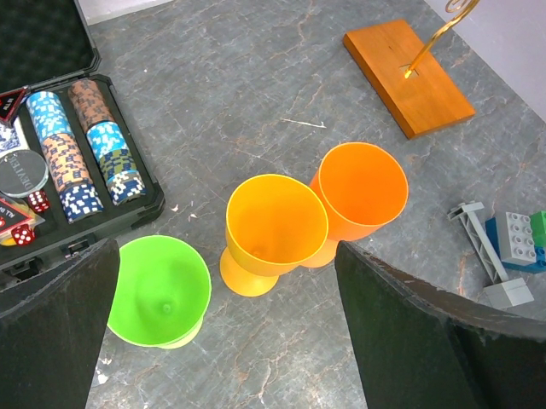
**For someone looking through this camera's viewfinder, is the green cup at (160, 302) on their right or left?**
left

**From the wrist camera's view, which side of the orange cup at (276, 221) faces away from the gripper: left or right?**
right

**If the green cup at (160, 302) slid steadily rightward across the picture while the orange cup at (276, 221) stayed put, would their side-to-side gap shrink at first?**
yes

**If you swept your eyes up from the bottom edge of the picture, which of the green cup at (160, 302) or the orange cup at (276, 221) would you come to first?**
the green cup

